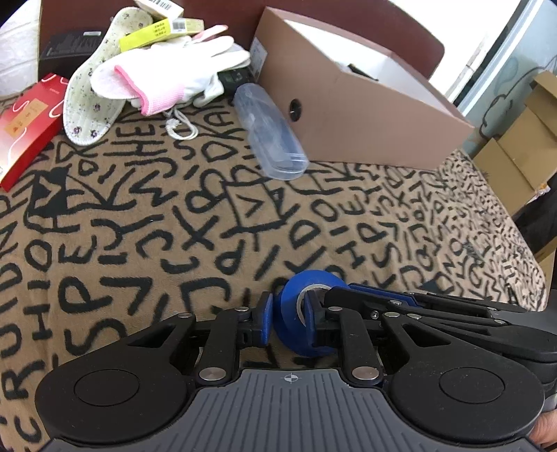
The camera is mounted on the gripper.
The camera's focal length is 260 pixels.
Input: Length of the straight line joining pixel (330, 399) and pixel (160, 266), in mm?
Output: 143mm.
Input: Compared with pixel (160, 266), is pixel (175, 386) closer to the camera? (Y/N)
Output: Y.
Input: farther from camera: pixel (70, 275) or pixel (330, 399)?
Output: Pixel (70, 275).
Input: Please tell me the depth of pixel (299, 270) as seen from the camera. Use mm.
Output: 196mm.
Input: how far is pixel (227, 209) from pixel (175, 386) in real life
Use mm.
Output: 163mm.
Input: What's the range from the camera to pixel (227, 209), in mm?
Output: 203mm.
